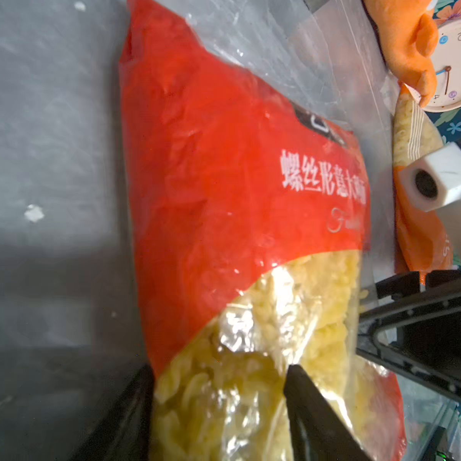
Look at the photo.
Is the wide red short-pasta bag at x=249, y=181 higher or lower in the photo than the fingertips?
Higher.
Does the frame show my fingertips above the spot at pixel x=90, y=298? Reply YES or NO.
NO.
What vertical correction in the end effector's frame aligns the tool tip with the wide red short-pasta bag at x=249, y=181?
Up by 6.4 centimetres.
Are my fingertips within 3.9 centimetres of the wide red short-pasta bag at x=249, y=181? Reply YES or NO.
NO.
